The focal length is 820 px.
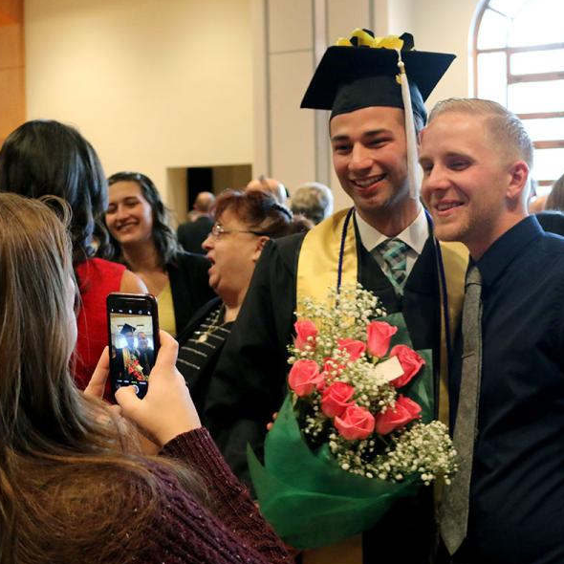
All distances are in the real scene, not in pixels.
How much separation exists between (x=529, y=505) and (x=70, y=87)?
1174cm

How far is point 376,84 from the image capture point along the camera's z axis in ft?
7.10

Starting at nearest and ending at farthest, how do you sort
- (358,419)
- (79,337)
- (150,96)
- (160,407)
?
1. (160,407)
2. (358,419)
3. (79,337)
4. (150,96)

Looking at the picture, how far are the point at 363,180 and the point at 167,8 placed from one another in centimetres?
1031

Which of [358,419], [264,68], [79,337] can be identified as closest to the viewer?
[358,419]

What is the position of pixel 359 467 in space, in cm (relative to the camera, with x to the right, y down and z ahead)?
(16, 37, 165)

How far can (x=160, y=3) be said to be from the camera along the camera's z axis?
11.6 m

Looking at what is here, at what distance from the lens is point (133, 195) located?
3.91 m

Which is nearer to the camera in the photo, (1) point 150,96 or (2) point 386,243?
(2) point 386,243

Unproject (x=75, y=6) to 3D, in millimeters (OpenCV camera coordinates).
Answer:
(-3038, -4048, 12095)

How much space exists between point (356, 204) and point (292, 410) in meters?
0.66

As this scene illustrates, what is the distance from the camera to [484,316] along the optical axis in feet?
5.86

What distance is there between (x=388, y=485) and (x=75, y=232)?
1.01 metres

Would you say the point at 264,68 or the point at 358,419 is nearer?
the point at 358,419

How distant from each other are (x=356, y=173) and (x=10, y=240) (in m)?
1.21

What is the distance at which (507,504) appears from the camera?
1.66m

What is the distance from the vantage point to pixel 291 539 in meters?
1.78

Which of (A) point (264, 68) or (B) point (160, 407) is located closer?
(B) point (160, 407)

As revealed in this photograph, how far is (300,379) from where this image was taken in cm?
167

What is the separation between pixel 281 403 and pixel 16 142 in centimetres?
95

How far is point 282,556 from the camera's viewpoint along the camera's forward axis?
124 centimetres

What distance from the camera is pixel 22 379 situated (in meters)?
1.05

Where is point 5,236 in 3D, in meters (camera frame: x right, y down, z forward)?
(-0.34, -0.06, 1.02)
